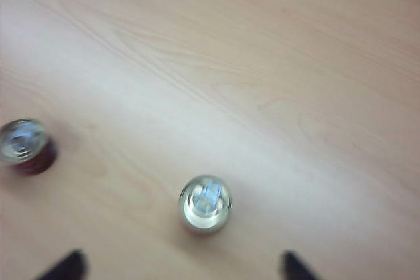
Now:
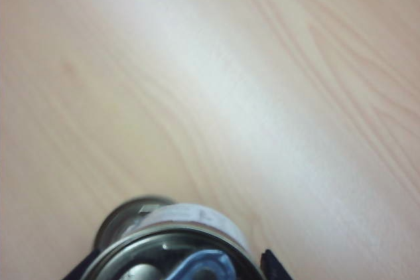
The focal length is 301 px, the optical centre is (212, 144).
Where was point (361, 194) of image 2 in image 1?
[156, 104]
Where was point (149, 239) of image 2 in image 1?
moved
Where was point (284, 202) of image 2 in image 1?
[110, 120]
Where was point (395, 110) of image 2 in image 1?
[172, 58]
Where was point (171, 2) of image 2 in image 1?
[29, 45]
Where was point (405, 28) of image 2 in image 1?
[175, 15]
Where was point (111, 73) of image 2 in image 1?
[1, 88]
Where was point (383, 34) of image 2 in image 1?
[162, 22]
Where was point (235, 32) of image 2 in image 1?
[69, 48]
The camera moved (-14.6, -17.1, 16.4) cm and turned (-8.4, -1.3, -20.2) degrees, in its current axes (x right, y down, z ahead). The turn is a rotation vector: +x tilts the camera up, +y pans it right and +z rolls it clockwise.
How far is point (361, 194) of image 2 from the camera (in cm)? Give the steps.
Same point in image 1: (156, 104)
Lens distortion: small
Corrected for the turn = (156, 104) rotated by (8.4, 1.3, 20.2) degrees = (187, 43)
Disparity in x = 187 − 361 = -174 px
Pixels from centre = 187 − 212 = -25 px
Depth = (focal length × move right − pixels from centre × move ahead) ÷ disparity = (301 × (-14.6) − (-25) × 16.4) ÷ (-174) = (-4394.6 − (-410)) ÷ (-174) = -3984.6 ÷ (-174) = 22.9 cm
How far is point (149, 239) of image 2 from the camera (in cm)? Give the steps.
Same point in image 1: it moved, so can't triangulate
Depth ≈ 8.4 cm
